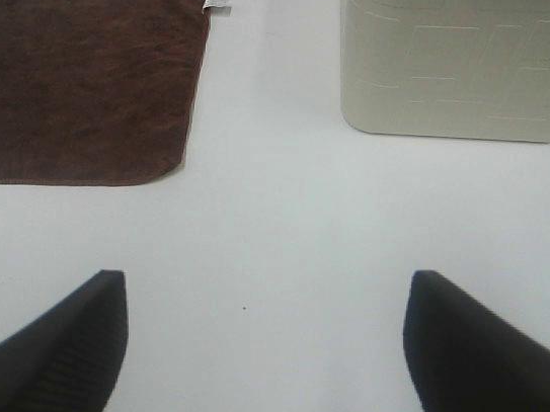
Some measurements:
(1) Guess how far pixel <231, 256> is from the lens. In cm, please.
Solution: The camera is 37.6 centimetres from pixel <231, 256>.
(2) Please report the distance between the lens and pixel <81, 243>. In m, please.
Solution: Its depth is about 0.386 metres.
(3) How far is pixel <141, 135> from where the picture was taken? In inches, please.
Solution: That's 16.4 inches.
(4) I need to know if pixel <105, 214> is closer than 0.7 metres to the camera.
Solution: yes
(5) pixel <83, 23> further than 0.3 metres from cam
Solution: yes
